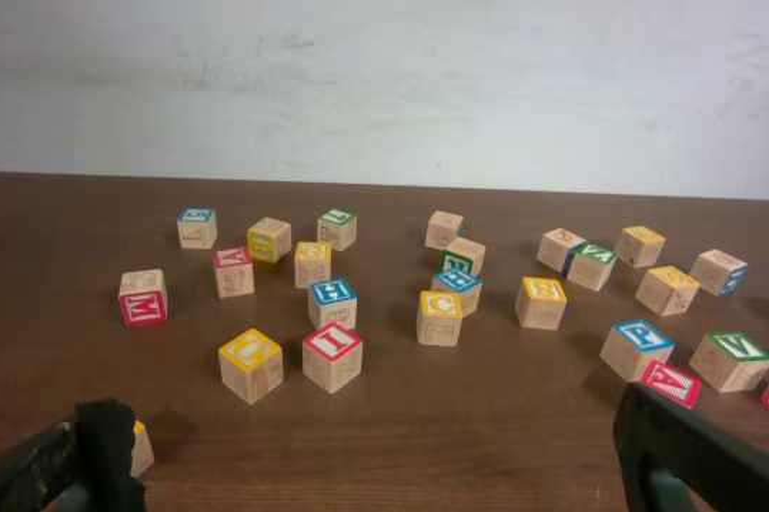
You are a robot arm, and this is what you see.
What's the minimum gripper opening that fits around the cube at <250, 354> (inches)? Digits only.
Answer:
1.7
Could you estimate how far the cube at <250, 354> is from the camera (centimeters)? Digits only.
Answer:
30.1
